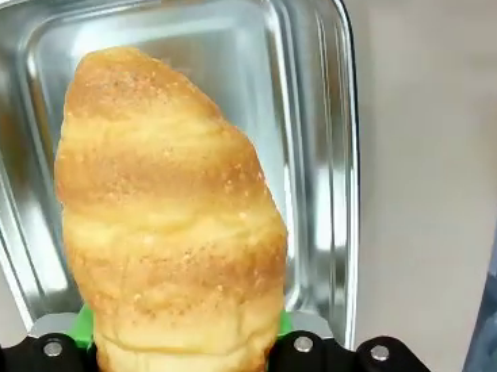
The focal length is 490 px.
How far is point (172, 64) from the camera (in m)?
0.20
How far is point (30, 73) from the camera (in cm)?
19.0
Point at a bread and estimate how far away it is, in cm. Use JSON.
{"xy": [171, 246], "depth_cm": 9.3}
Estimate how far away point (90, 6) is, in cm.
18.2
